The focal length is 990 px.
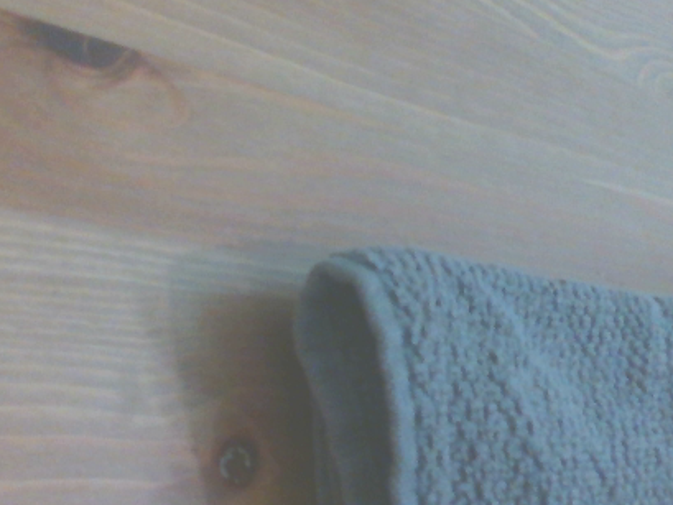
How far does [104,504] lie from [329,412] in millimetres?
44

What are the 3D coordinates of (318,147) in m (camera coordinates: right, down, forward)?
(-0.004, -0.024, 0.231)

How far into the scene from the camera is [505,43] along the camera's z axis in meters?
0.314

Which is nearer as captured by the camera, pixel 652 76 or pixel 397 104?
pixel 397 104

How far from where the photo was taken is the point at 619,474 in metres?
0.235

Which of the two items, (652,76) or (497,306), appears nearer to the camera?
(497,306)

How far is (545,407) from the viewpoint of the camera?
21.0 cm

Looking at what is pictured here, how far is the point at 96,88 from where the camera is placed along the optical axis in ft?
0.616

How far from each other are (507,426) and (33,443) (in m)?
0.091

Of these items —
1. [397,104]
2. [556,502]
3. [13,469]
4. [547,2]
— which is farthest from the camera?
[547,2]

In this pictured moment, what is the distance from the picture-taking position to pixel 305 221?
22.0 centimetres

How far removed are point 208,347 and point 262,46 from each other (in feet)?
0.248

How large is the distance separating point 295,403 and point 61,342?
0.177ft

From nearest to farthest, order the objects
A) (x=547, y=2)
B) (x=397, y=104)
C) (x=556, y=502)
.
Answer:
(x=556, y=502), (x=397, y=104), (x=547, y=2)

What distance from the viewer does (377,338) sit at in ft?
0.581

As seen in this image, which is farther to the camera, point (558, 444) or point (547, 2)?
point (547, 2)

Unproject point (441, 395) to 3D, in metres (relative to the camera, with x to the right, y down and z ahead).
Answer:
(0.019, 0.027, 0.183)

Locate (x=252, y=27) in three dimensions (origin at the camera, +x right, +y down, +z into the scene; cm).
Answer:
(-1.9, -5.0, 22.7)

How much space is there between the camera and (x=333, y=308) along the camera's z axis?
0.185m

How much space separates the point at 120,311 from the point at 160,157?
0.035 m

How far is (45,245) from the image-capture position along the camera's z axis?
16.9 cm

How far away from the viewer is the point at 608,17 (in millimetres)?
380

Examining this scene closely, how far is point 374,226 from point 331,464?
0.070 meters
